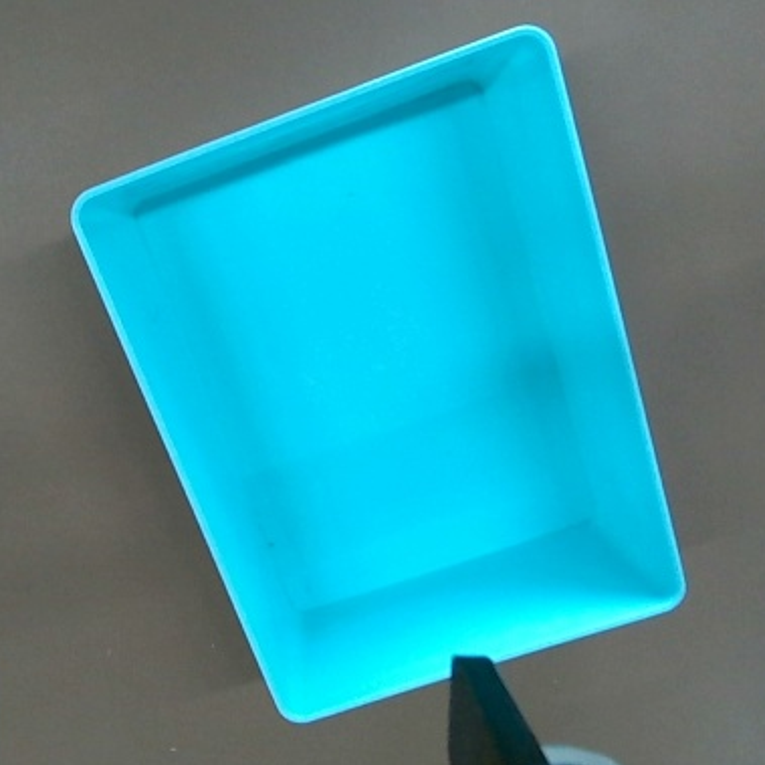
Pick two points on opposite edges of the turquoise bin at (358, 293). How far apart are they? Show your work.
Physical size: about 23.7 cm
Edges: (176, 467), (619, 309)
Size in the image = sqrt((619 - 176)^2 + (467 - 309)^2) = 470 px
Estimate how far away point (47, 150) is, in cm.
46.7
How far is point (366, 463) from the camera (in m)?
0.515
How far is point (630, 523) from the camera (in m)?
0.462
